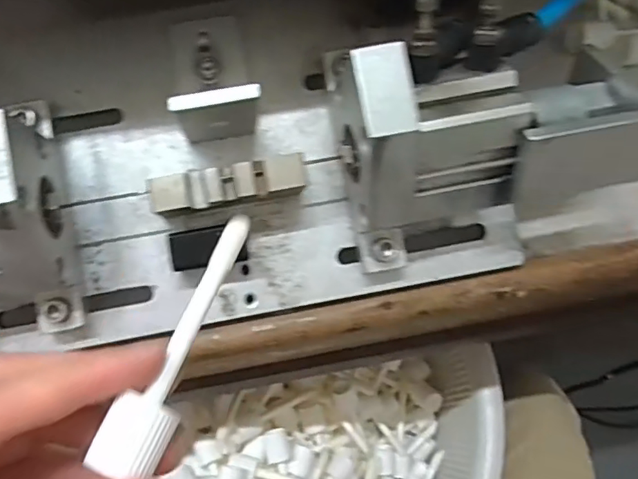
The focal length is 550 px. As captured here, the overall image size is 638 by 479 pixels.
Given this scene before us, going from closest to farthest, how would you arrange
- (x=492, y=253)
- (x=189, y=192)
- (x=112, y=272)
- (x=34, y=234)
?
1. (x=34, y=234)
2. (x=189, y=192)
3. (x=112, y=272)
4. (x=492, y=253)

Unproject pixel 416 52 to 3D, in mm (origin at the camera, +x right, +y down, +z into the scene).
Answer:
(37, -74, 218)

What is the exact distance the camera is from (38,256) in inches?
8.45

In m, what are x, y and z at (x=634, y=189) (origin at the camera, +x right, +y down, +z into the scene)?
(0.175, -0.029, 0.327)

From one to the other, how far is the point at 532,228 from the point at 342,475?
238 mm

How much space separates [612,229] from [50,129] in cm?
29.9

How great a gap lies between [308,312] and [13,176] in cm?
15.0

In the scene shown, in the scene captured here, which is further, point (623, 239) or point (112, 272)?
point (623, 239)

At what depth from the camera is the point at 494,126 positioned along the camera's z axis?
0.227 metres

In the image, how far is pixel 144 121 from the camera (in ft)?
0.872

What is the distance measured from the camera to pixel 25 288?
21.9cm

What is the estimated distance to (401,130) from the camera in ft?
0.704

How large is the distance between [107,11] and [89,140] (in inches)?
3.05

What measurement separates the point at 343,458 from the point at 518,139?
0.973 ft

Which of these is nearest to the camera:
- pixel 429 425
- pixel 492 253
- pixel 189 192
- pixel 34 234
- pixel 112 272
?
pixel 34 234

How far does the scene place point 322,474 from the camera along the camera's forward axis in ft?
1.399

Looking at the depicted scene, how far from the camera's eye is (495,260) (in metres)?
0.290

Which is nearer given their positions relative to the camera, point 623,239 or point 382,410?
point 623,239

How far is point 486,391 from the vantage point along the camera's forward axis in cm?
45.6

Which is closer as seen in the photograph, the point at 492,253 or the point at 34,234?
the point at 34,234

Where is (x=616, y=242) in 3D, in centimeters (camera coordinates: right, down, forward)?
(15.7, 0.1, 31.1)

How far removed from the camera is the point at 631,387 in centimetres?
95.3
